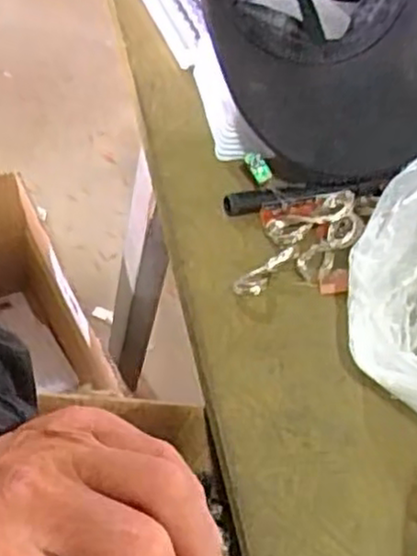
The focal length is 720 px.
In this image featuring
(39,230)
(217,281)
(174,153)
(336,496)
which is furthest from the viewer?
(39,230)

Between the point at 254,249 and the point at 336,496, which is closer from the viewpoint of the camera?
the point at 336,496

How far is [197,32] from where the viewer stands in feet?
1.896

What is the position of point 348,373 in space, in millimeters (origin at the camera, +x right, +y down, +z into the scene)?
(82, 58, 438)

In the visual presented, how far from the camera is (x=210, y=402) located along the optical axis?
414 mm

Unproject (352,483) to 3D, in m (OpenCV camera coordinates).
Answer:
(0.078, 0.113, 0.398)

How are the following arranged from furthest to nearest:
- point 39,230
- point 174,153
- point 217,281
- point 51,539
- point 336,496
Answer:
point 39,230, point 174,153, point 217,281, point 336,496, point 51,539

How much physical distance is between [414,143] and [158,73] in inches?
7.76

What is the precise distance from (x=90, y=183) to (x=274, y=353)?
1110mm

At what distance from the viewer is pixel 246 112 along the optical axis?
1.588 feet

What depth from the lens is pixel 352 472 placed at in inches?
15.85

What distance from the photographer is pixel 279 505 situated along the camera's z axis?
38.6 centimetres

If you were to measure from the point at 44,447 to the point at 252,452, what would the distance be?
0.179m

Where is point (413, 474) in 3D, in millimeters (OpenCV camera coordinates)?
(112, 110, 406)

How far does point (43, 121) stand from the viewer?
5.111ft

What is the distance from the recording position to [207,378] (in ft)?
1.379

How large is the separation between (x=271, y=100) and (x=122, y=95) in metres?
1.146

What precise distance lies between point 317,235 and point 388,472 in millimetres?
157

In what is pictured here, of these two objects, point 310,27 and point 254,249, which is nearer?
point 254,249

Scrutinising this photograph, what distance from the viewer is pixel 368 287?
44.0cm

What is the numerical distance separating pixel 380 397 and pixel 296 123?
0.194 metres

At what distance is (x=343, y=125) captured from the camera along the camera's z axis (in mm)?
515

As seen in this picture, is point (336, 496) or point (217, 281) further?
point (217, 281)
